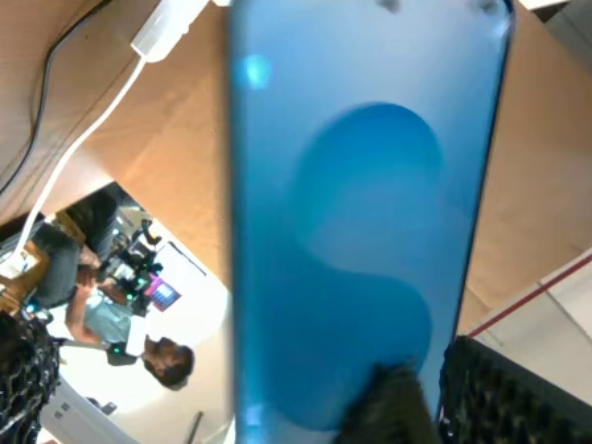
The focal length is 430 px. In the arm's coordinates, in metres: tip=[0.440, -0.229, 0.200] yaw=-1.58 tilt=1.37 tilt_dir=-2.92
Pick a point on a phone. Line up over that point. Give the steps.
Phone: pixel (369, 54)
Going straight down, the gripper lands: left of the image
Error right in the image ≈ 0.070 m
Error up in the image ≈ -0.016 m
Image right, in the arm's axes = (cos(yaw), sin(yaw)) = (cos(-1.58), sin(-1.58)) = (-0.009, -1.000)
Image up, in the arm's axes = (-sin(yaw), cos(yaw)) = (1.000, -0.009)
Move = error right * image right + error up * image up = 0.070 * (-0.009, -1.000) + (-0.016) * (1.000, -0.009) = (-0.017, -0.070) m
Target = tip + move = (0.440, -0.229) + (-0.017, -0.070) = (0.423, -0.299) m
Distance to move = sqrt((-0.017)^2 + (-0.070)^2) = 0.072 m
Lined up before moving (within 0.02 m)? 0.072 >= 0.02, so no
